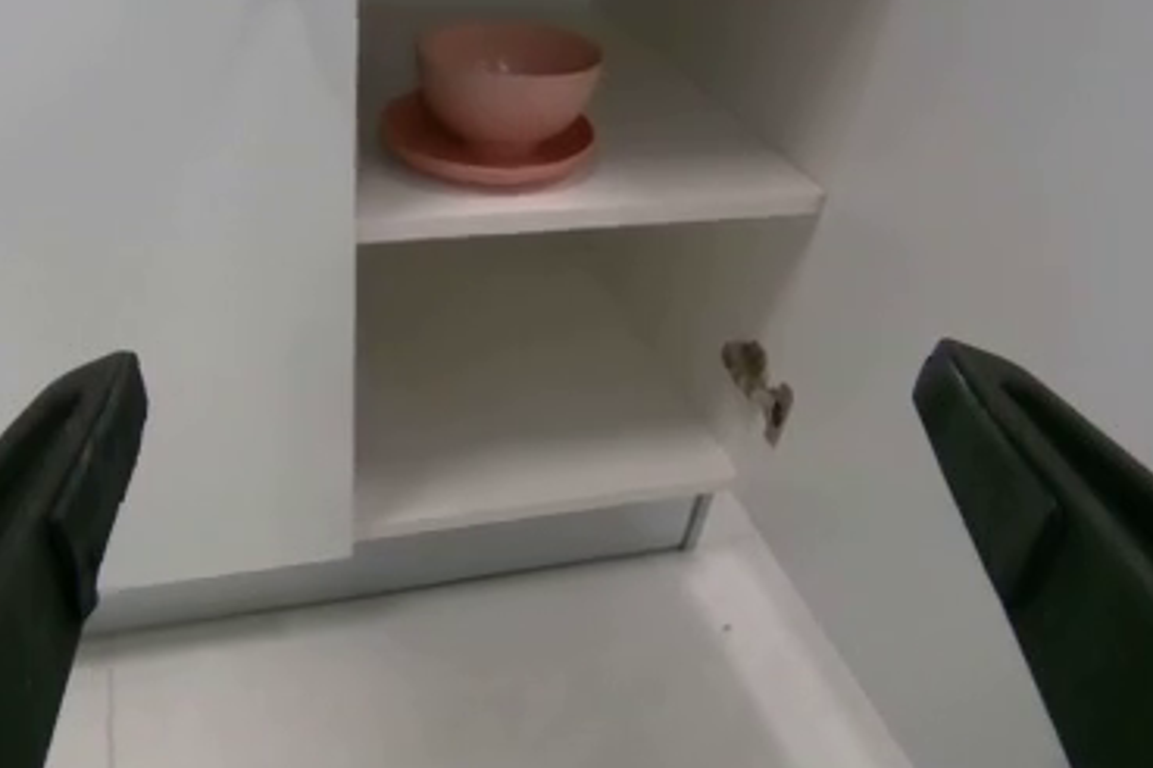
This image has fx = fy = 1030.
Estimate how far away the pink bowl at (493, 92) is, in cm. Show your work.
True span ≈ 12.0 cm
Edge pixels: (423, 92), (592, 92)
Span in the image = 592 - 423 = 169 px
Depth = focal length * true span / span in the image = 1030 * 12.0 / 169 = 73.1 cm
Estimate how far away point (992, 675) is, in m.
0.71
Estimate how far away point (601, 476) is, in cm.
90.8
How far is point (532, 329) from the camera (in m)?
1.04
